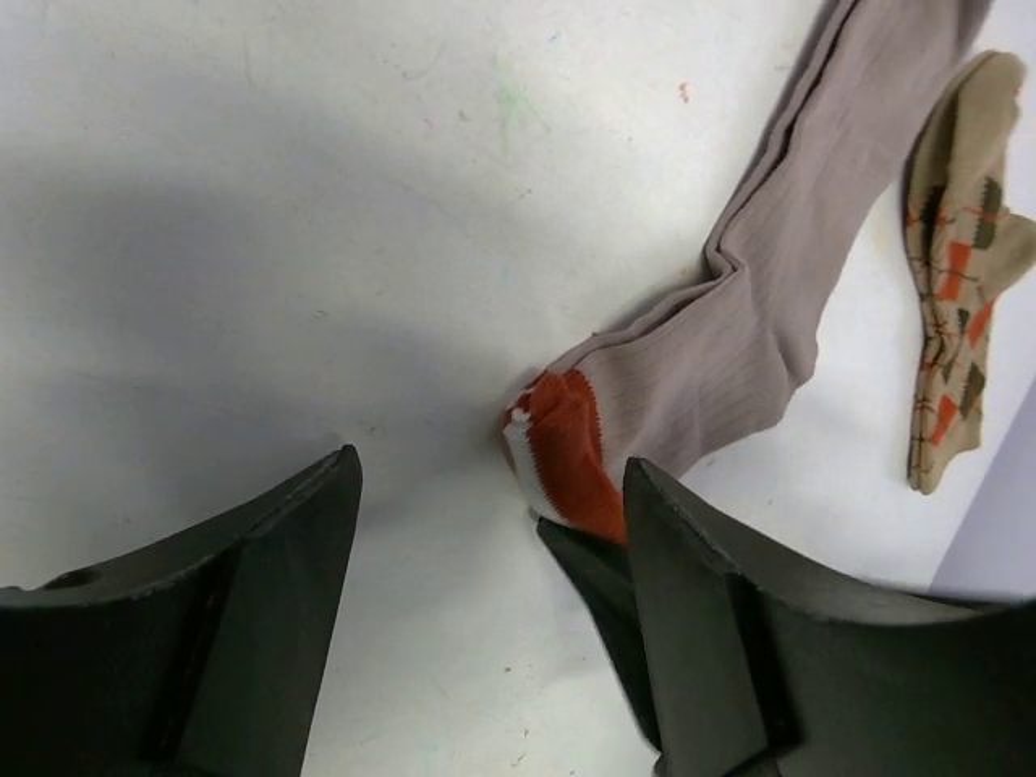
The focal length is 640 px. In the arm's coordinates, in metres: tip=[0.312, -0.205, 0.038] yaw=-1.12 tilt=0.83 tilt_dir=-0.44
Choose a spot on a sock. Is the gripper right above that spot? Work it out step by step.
Sock: at (968, 250)
Spot straight below the gripper: (425, 426)
Offset right in the image ≈ 0.331 m
Offset up in the image ≈ 0.015 m
Image right, in the arm's axes = (cos(yaw), sin(yaw)) = (cos(-1.12), sin(-1.12)) = (0.436, -0.900)
Image up, in the arm's axes = (-sin(yaw), cos(yaw)) = (0.900, 0.436)
Move = offset right · image right + offset up · image up = 0.331 · (0.436, -0.900) + 0.015 · (0.900, 0.436) = (0.158, -0.291) m
New position = tip + move = (0.312, -0.205) + (0.158, -0.291) = (0.470, -0.496) m
Distance to move = √(0.158² + (-0.291)²) = 0.331 m
Lined up (within 0.02 m)? 0.331 ≥ 0.02, so no
